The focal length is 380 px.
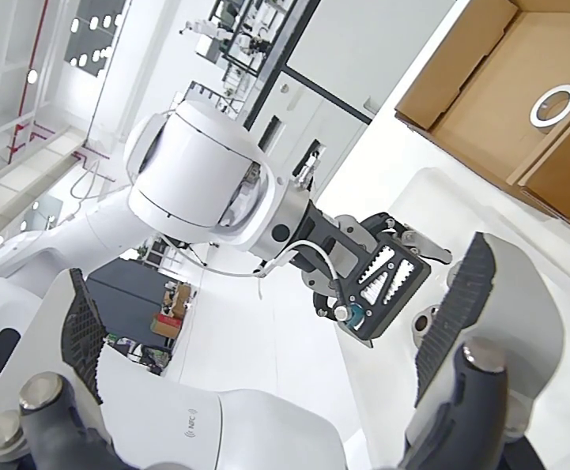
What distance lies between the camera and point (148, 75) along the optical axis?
19.819 feet

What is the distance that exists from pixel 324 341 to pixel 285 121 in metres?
1.421

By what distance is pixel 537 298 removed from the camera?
0.080 meters

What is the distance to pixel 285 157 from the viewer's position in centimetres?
105.3

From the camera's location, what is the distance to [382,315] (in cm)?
25.0

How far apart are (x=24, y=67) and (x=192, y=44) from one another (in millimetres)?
2537

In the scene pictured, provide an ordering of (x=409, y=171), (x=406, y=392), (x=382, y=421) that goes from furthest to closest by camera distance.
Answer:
(x=409, y=171), (x=406, y=392), (x=382, y=421)

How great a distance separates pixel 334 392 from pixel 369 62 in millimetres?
1459

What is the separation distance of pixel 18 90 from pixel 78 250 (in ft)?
22.657

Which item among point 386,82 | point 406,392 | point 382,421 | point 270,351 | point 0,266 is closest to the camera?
point 382,421

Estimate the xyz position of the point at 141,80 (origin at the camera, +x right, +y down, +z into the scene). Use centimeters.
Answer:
(-235.6, -246.0, 606.4)

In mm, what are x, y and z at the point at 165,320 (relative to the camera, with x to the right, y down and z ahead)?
(-1704, 1187, 5164)

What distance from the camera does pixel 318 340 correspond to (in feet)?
7.053

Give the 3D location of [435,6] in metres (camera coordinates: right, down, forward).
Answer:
(0.373, -0.575, 0.949)

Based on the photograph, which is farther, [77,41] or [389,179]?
[77,41]

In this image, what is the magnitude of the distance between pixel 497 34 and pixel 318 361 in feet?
6.000

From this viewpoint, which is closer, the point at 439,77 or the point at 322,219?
the point at 322,219

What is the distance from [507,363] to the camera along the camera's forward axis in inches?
3.00

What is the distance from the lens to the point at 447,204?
419 millimetres

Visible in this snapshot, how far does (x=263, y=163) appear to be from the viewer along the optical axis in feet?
1.026

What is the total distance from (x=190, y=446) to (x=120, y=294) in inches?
204.16

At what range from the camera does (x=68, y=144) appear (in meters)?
6.175

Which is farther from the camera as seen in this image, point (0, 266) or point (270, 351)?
point (270, 351)
